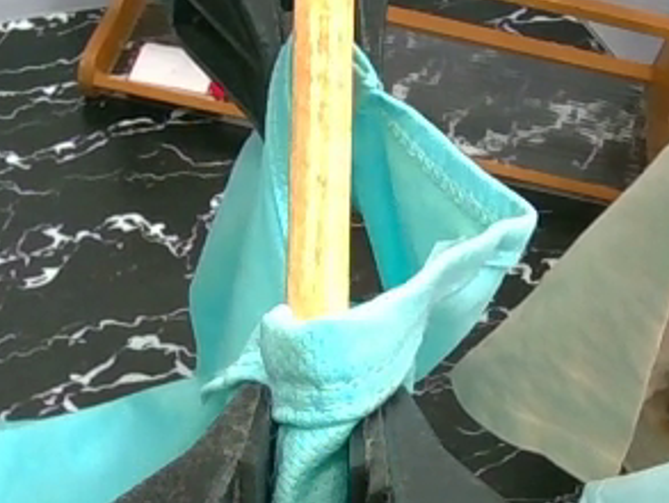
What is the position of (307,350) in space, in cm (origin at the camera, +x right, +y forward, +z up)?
(-0.4, 12.0, -1.3)

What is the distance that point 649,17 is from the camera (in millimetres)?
639

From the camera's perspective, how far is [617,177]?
2.517 feet

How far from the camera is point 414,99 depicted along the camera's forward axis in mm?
795

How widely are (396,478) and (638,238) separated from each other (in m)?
0.271

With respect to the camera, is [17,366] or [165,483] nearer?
[165,483]

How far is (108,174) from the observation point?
69.7cm

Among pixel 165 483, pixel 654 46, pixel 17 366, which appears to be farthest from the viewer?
pixel 654 46

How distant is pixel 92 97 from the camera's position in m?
0.747

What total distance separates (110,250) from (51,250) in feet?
0.134

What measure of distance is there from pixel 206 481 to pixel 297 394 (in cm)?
2.8

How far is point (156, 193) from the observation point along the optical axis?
0.691 m

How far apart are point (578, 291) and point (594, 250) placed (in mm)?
20

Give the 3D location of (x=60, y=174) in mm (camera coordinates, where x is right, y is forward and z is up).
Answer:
(-207, 691, 57)

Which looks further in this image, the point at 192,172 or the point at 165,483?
the point at 192,172

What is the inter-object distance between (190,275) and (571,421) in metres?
0.324

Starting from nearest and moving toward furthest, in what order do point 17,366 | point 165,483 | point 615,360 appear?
point 165,483
point 615,360
point 17,366

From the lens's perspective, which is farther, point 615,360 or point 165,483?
point 615,360

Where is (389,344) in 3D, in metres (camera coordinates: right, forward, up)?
(0.008, 0.127, -0.013)

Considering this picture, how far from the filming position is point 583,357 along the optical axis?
38.4 centimetres

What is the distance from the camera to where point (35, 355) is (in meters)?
0.590

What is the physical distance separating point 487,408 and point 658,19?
1.147 feet

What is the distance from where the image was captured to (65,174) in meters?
0.691
